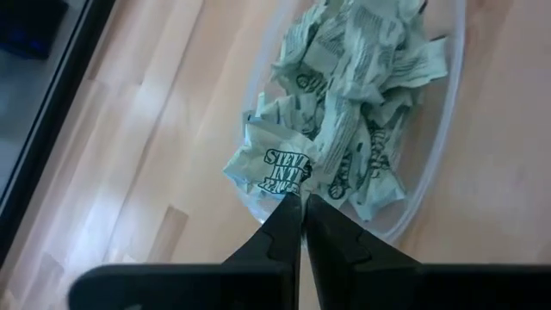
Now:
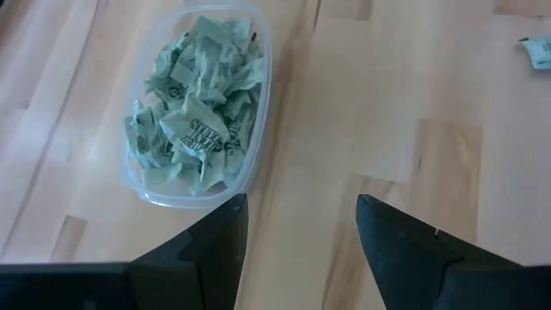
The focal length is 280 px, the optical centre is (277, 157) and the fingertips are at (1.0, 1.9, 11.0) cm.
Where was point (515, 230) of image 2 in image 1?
out of view
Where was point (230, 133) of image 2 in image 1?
[374, 146]
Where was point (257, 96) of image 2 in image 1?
[423, 96]
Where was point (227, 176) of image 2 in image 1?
[368, 206]
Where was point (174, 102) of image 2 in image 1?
[303, 96]
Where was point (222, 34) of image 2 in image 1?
[383, 1]
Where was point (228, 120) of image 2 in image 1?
[372, 128]
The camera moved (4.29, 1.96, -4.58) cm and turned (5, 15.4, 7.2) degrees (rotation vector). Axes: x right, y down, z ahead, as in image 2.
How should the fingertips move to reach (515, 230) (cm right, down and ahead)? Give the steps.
In image 1: out of view, so can't triangulate
Estimated depth ≈ 17.2 cm
Right of the camera ≈ 14.8 cm
Down from the camera ≈ 4.5 cm
From the fingertips = (right, down, depth) - fingertips = (14.8, 4.5, 17.2) - (1.0, 1.9, 11.0) = (13.8, 2.6, 6.2) cm
Between the fingers? no
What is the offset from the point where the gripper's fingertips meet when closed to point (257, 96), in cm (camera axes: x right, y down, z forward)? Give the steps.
In image 1: (423, 96)
Lens distortion: small
Without the rotation = (423, 96) rotated by (-5, -15.4, -7.2) degrees = (330, 114)
Disparity in x = 330 - 257 = 73 px
Pixels from centre = 330 - 277 = 53 px
Depth = (focal length · move right - pixels from centre · move ahead) / disparity = (280 · 4.29 - 53 · (-4.58)) / 73 = (1201.2 - (-242.74)) / 73 = 1443.94 / 73 = 19.8 cm
Right of the camera = (x - centre x) · depth / focal length = (257 - 277) · 19.8 / 280 = -1.4 cm
Down from the camera = (y - centre y) · depth / focal length = (96 - 157) · 19.8 / 280 = -4.3 cm
From the fingertips = (right, down, depth) - fingertips = (-1.4, -4.3, 19.8) - (1.0, 1.9, 11.0) = (-2.4, -6.2, 8.8) cm
Between the fingers? no
